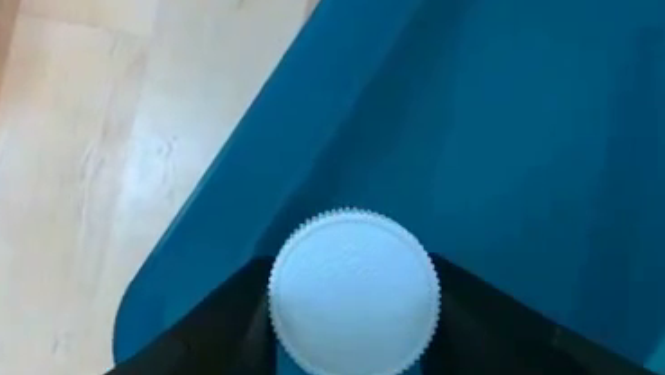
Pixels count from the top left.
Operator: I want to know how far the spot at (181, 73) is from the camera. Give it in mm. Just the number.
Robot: 172
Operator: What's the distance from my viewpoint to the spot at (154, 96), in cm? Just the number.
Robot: 17.2
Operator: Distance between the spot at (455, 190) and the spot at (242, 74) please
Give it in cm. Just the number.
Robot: 7.1
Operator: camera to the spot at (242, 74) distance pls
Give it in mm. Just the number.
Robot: 172
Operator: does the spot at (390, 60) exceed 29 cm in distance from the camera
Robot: no
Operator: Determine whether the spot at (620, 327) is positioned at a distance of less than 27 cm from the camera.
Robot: yes
